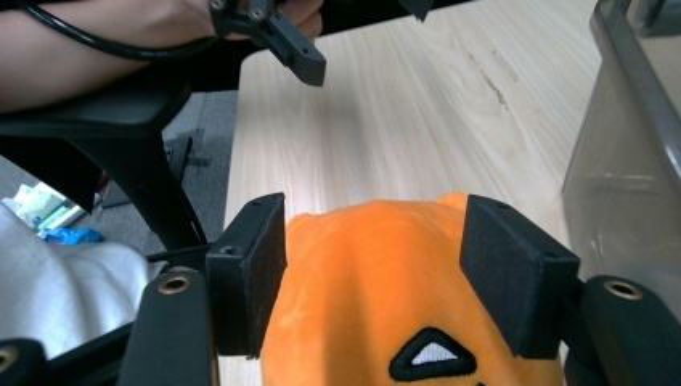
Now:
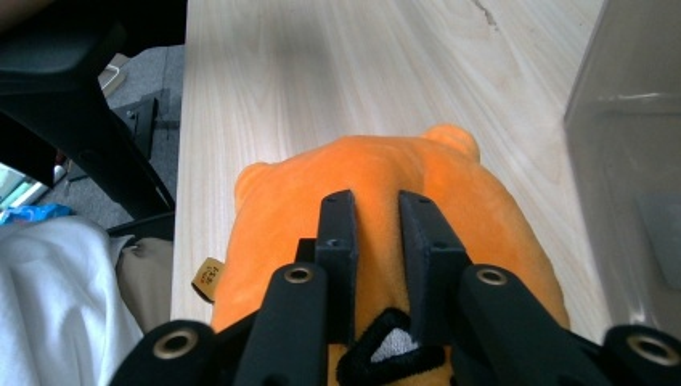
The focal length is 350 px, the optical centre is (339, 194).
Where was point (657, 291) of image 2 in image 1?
hidden
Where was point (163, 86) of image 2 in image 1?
[198, 126]
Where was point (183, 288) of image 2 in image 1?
hidden
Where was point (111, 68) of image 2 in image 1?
hidden
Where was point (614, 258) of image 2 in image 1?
hidden
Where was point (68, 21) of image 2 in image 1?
[148, 82]
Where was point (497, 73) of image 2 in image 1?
[505, 146]
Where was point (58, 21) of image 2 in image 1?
[141, 82]
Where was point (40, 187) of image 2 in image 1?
[77, 212]
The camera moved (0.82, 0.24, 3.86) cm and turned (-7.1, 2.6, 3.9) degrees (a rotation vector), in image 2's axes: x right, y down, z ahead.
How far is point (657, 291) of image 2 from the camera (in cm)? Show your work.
In image 1: hidden, so can't triangulate
Depth by eye ≈ 16.5 cm
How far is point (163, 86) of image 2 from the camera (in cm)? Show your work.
In image 1: (198, 126)
Lens distortion: small
Corrected for the turn = (198, 126) rotated by (7.1, -2.6, -3.9) degrees = (168, 89)
Parallax in x = 168 - 163 = 5 px, too small to triangulate
Depth by eye ≈ 142.0 cm
